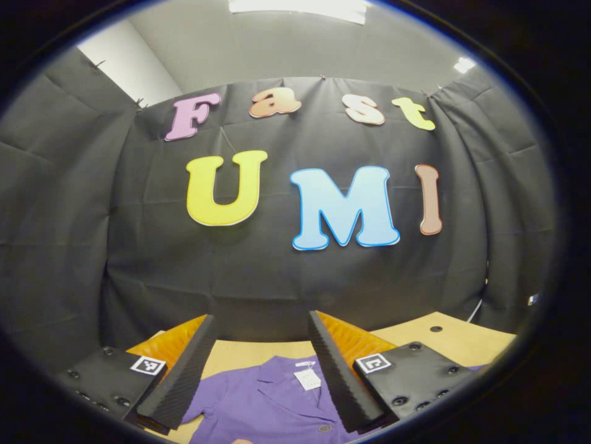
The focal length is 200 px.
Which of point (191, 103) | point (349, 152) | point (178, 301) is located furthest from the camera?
point (191, 103)

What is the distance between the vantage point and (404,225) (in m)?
0.666

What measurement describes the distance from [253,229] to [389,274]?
533mm

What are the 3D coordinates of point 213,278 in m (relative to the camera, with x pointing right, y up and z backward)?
(-0.290, -0.232, -0.636)

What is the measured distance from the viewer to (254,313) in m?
0.612

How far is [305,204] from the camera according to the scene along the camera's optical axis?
0.701 metres

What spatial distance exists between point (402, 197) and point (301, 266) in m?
0.493

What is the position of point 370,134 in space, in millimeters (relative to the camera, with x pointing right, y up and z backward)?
(369, 461, -797)

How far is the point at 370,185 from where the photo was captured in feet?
2.303

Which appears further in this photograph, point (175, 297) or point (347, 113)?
point (347, 113)

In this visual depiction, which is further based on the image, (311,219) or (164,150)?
(164,150)

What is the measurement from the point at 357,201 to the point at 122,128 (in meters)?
1.533

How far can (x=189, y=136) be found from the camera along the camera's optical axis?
0.857m

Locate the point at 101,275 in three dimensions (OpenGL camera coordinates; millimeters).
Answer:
(-948, -306, -580)

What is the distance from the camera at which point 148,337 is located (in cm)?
59.2

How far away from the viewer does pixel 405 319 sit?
0.635 meters

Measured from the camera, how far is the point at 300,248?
65.6cm

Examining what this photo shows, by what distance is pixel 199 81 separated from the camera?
2.161 meters

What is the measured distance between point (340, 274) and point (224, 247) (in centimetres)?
42.4

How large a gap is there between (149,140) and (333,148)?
1046 mm

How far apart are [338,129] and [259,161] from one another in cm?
41.5

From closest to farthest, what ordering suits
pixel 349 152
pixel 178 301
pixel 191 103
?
pixel 178 301 → pixel 349 152 → pixel 191 103

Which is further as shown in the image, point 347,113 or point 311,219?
point 347,113
